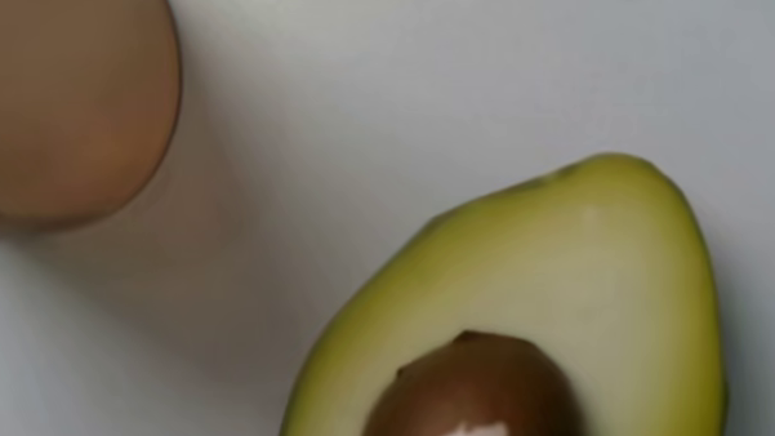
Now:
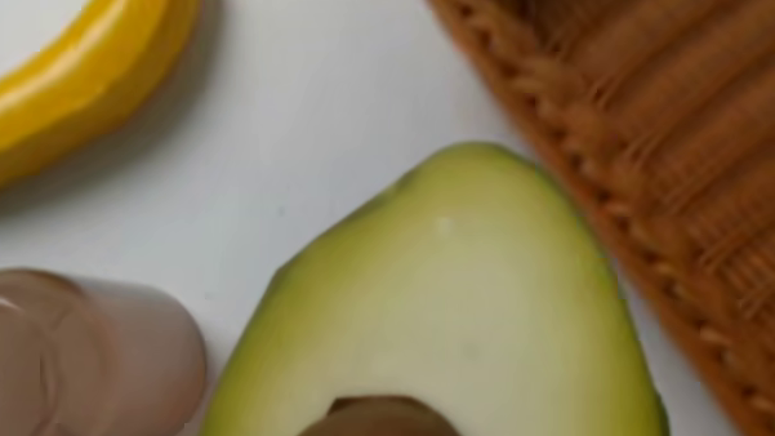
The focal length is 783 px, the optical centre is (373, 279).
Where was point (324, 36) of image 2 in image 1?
out of view
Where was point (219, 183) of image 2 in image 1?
out of view
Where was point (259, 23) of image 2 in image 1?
out of view
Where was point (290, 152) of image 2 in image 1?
out of view
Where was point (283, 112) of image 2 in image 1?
out of view
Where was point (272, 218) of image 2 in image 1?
out of view
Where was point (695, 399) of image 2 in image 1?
out of view
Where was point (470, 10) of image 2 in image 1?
out of view
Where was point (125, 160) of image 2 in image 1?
out of view
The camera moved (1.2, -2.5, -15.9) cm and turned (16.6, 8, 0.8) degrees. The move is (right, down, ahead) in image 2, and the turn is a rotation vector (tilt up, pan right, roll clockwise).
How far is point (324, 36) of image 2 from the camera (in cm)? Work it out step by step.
Same point in image 1: out of view, so can't triangulate
Depth ≈ 29.6 cm
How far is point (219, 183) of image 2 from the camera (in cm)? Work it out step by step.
Same point in image 1: out of view, so can't triangulate
Depth ≈ 30.4 cm
